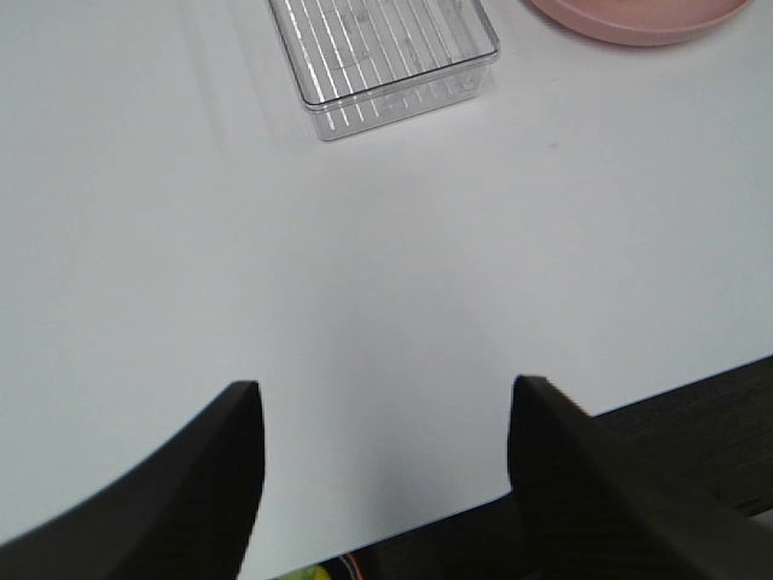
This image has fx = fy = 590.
Input: Give the sideways, vertical and forward/back distances from the fingertips to the pink plate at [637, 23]. I need it in cm. Don't use digits.
Output: Nineteen centimetres right, eight centimetres up, thirty-seven centimetres forward
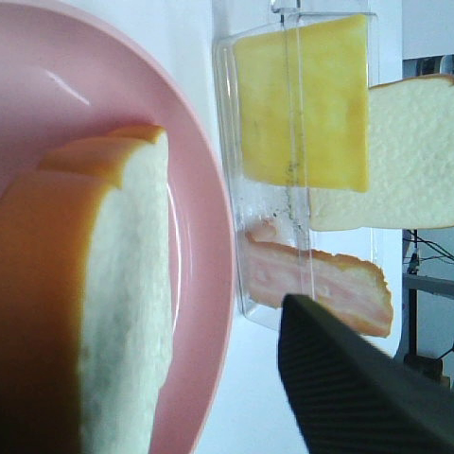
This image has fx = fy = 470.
Input: Give the sideways, vertical and forward/back distances from the fingertips to the white bread slice at [416, 117]. I need it in cm. Don't use digits.
Output: Seventeen centimetres right, two centimetres up, twenty centimetres forward
